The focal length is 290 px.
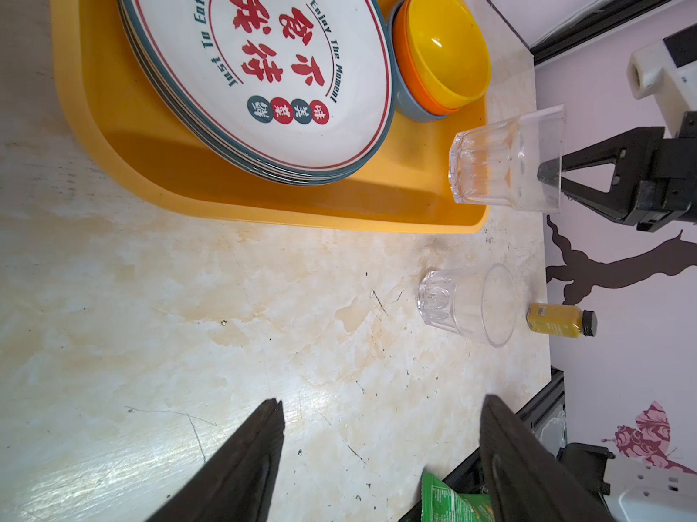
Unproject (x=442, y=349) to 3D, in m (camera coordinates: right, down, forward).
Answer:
(0.127, 0.110, 0.383)

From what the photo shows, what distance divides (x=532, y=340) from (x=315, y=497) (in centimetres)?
50.3

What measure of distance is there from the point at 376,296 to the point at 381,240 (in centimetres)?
5.7

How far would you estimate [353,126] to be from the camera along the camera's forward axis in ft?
0.827

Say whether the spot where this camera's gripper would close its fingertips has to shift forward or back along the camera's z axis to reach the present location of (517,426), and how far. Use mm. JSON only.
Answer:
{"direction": "back", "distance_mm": 21}

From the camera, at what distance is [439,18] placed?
0.963ft

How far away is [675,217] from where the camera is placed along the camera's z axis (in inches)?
7.59

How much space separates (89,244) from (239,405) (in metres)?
0.137

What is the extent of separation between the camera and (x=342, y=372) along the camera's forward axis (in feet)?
0.939

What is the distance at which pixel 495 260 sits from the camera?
1.569 ft

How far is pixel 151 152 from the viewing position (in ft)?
0.651

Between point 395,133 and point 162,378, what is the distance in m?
0.302

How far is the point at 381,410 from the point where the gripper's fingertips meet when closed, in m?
0.244

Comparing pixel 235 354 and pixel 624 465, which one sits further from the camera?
pixel 624 465

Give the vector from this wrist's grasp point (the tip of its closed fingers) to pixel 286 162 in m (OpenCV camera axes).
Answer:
(-0.051, -0.112, 0.111)

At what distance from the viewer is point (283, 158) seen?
208 millimetres

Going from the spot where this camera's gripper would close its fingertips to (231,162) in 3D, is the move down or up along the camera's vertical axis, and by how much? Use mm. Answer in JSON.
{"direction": "up", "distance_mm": 109}

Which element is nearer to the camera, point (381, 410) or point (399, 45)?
point (399, 45)

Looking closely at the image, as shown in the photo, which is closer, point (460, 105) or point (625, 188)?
point (625, 188)

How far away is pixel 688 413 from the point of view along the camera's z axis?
501 millimetres

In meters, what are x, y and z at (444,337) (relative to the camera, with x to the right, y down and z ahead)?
(0.132, 0.096, 0.387)

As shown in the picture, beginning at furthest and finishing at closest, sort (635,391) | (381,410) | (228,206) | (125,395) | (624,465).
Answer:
(635,391) → (624,465) → (381,410) → (125,395) → (228,206)

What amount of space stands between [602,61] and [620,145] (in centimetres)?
57.9

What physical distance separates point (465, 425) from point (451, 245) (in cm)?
24.1

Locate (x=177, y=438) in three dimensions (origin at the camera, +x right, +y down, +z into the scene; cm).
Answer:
(-11.0, 10.8, 20.8)

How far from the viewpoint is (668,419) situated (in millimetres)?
523

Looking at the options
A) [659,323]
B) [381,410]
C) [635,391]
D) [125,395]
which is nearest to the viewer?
[125,395]
